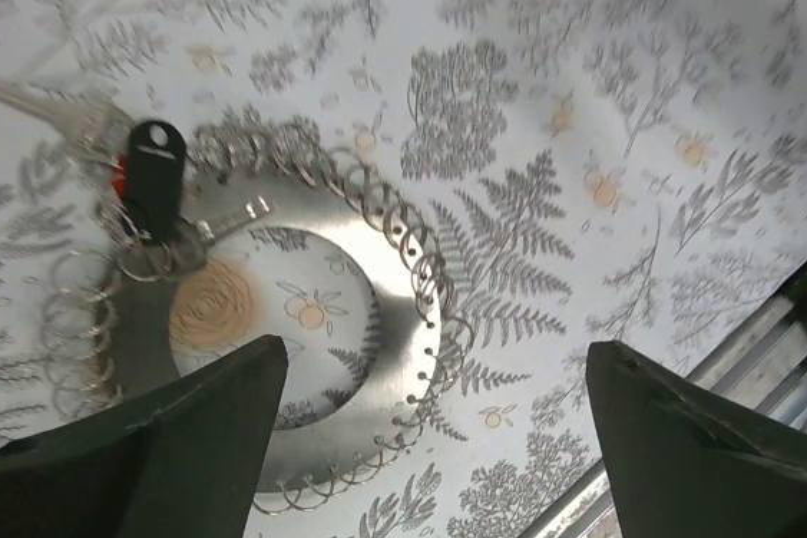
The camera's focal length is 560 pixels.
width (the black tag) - 2.1 cm.
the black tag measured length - 4.4 cm.
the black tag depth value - 20.6 cm.
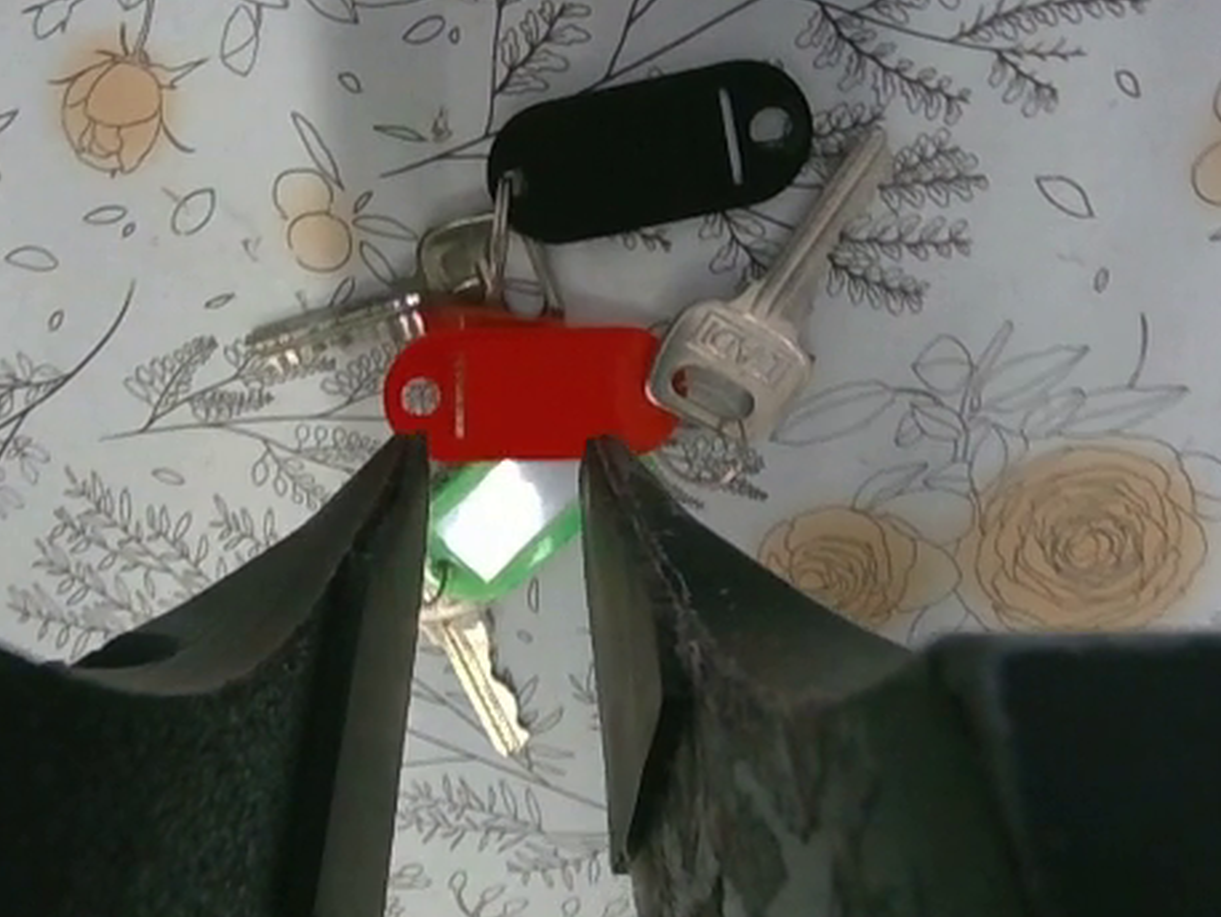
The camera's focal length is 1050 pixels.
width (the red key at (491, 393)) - 2.1 cm.
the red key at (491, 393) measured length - 4.1 cm.
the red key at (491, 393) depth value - 16.7 cm.
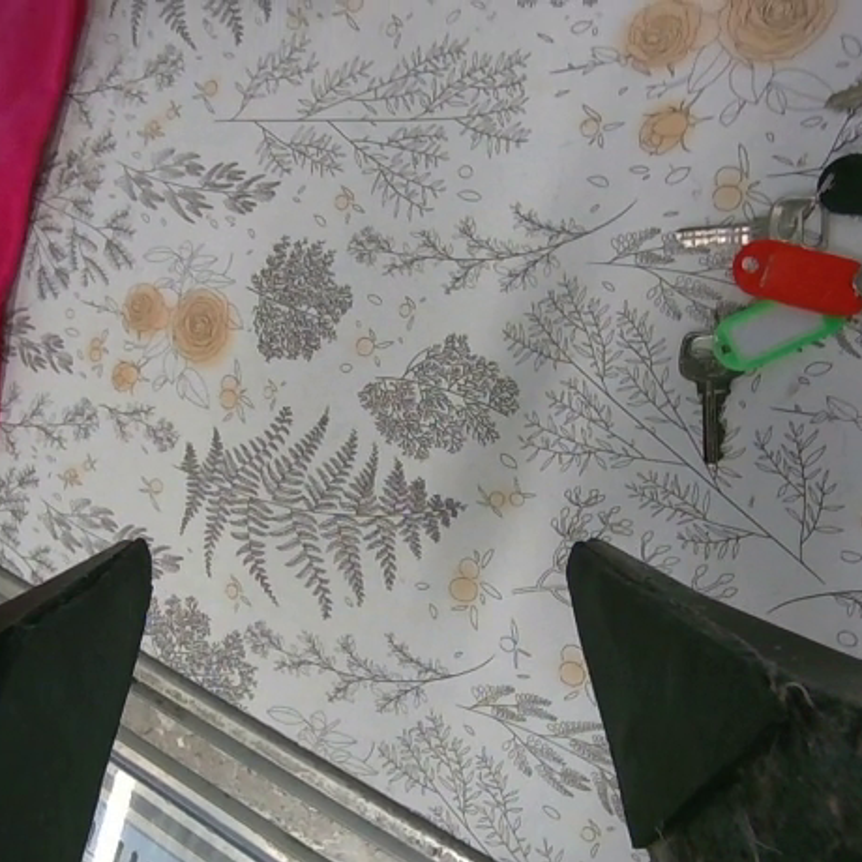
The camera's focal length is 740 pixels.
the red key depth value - 27.0 cm.
